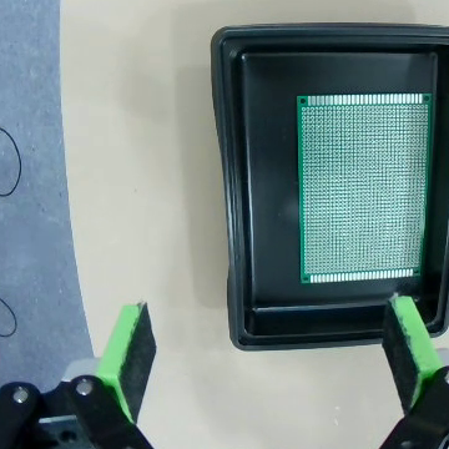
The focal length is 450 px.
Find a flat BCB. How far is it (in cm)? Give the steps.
Pixel: (364, 188)
Endpoints: (299, 188), (427, 188)
Size in pixels = 427 - 299 = 128 px
True size ≈ 7.9 cm
Depth = focal length * true size / size in pixels = 450 * 7.9 / 128 = 27.8 cm
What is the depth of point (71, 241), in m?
1.206
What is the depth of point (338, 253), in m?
0.276
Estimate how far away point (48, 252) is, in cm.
121.7
